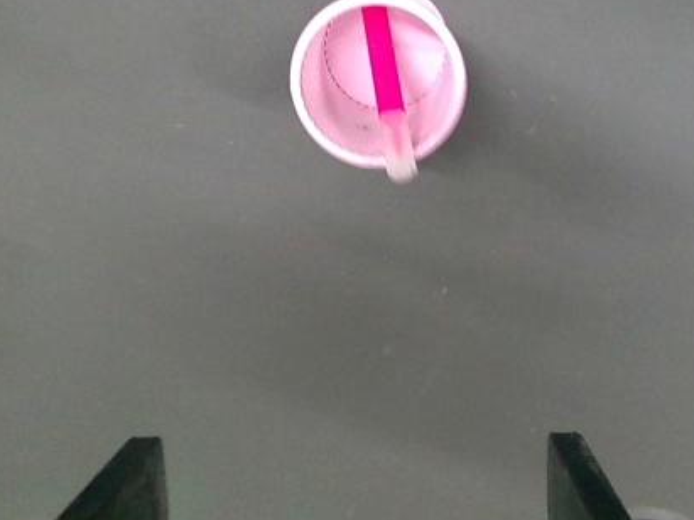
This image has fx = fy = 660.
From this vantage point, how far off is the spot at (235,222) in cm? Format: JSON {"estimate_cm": 48.7}
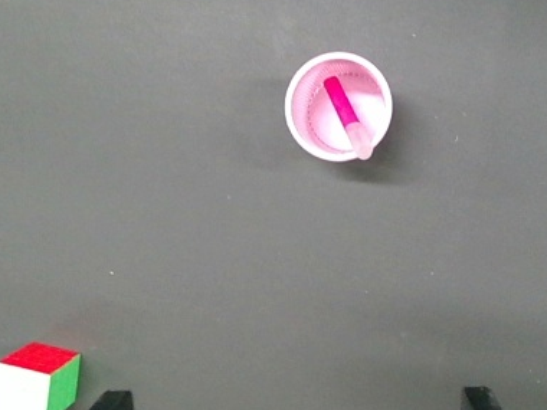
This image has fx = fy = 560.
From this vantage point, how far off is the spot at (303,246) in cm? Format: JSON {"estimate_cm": 58.3}
